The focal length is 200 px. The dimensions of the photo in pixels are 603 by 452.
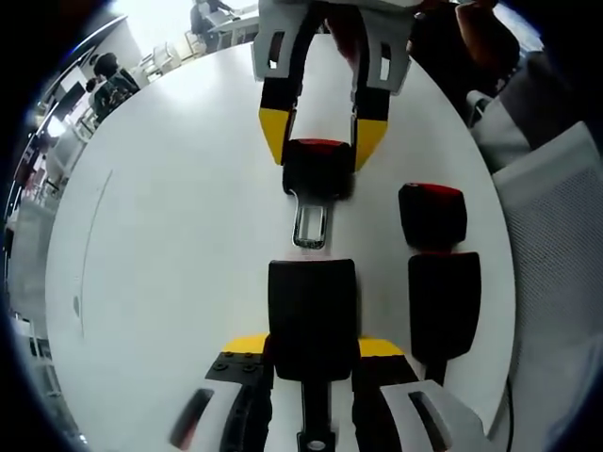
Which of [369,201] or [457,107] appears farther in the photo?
[457,107]

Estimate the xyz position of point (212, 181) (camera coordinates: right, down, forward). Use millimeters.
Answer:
(-93, -55, 167)

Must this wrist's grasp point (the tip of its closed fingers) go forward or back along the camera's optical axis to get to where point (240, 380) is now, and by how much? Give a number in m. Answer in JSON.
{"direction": "back", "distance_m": 0.058}

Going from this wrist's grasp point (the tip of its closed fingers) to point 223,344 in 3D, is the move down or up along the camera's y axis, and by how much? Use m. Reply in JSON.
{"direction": "down", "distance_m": 0.022}

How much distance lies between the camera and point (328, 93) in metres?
0.198

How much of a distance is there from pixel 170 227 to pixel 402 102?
306 millimetres

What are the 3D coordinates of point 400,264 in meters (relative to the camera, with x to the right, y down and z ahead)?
(0.068, 0.019, 0.139)

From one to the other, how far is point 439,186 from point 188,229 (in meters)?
0.211

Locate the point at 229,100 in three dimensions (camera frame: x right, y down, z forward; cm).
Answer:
(-11.1, -19.1, 20.7)

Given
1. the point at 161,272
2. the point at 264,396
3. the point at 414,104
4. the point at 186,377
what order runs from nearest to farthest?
the point at 264,396 < the point at 186,377 < the point at 161,272 < the point at 414,104

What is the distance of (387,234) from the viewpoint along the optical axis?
0.477 ft

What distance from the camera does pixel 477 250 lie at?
0.137 metres

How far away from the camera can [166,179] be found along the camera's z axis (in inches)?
6.85

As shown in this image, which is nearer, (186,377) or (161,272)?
(186,377)

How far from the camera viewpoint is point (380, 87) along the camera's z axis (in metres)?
0.094

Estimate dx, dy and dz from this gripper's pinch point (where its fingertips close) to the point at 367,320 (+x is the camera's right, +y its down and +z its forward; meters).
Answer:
(0.037, -0.001, 0.013)

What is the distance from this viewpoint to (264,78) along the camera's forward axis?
0.095 m

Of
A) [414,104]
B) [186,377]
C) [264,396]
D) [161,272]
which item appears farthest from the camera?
[414,104]

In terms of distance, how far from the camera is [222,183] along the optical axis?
0.166m

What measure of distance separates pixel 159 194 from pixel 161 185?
0.50 inches

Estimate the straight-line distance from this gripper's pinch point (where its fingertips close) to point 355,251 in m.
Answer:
0.064

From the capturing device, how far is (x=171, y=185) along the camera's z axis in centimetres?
17.0

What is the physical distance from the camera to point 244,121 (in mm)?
189

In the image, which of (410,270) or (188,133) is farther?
(188,133)

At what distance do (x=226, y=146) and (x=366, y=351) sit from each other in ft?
0.698

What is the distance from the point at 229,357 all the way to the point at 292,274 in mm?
56

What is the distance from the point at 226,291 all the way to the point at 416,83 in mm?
381
